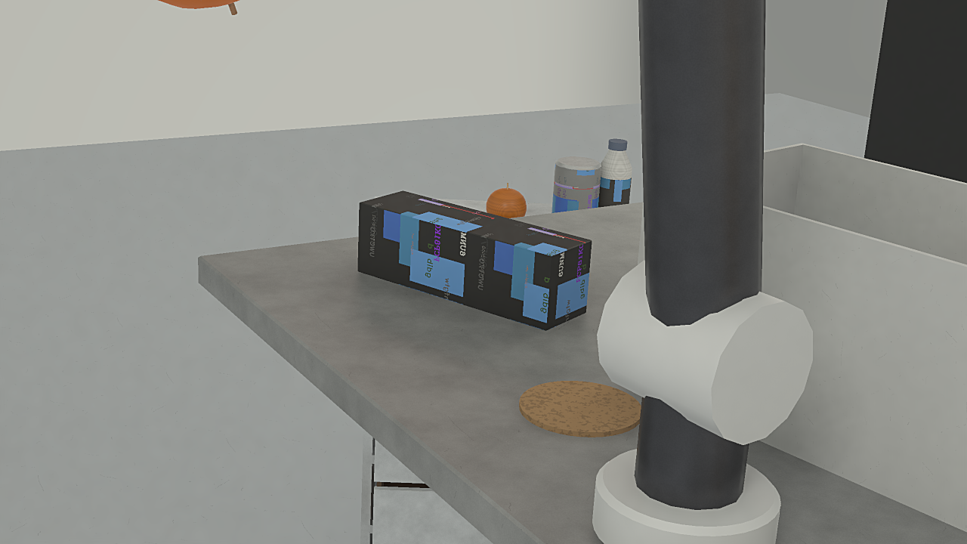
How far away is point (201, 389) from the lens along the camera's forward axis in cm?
311.4

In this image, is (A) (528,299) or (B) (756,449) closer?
(B) (756,449)

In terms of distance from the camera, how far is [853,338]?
2.901 ft

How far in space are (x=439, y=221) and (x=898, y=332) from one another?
1.541ft

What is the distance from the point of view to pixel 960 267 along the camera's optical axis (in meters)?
0.817

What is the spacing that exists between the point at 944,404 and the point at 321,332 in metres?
0.509

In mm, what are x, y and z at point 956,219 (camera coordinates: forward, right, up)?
(1026, 366, 41)

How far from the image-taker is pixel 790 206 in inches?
44.52

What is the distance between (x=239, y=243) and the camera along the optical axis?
13.709ft

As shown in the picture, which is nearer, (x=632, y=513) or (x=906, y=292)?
(x=632, y=513)

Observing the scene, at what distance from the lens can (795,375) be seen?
0.770m

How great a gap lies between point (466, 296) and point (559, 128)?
489.3cm

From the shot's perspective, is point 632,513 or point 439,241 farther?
point 439,241

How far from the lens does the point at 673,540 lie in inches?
30.14

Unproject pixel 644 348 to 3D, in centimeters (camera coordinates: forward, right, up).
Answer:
(76.4, 9.3, -4.4)

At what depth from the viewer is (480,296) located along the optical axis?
1181 mm

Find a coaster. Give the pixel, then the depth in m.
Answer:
(580,409), 0.985 m

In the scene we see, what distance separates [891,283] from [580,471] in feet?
0.785
